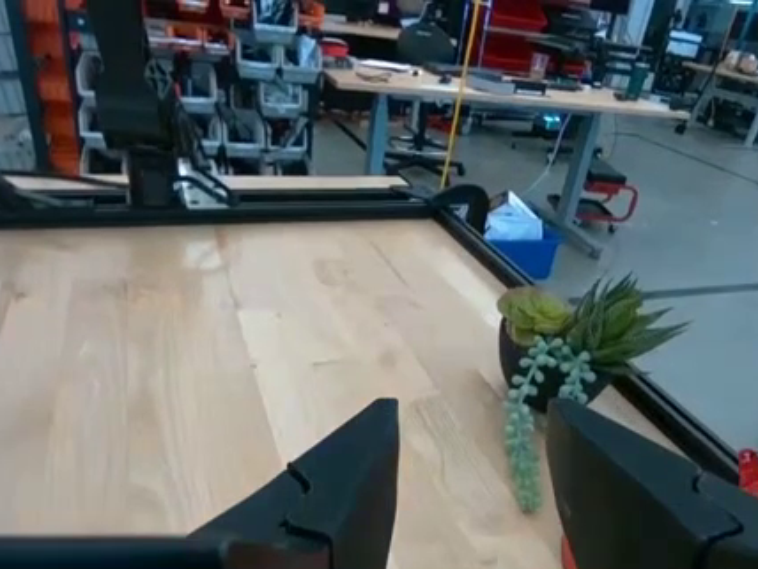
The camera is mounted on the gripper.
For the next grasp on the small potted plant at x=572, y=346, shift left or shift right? Right
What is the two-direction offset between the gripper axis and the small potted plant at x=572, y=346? 4.1 in right, then 4.3 in down
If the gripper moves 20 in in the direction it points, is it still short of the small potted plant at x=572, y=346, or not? No
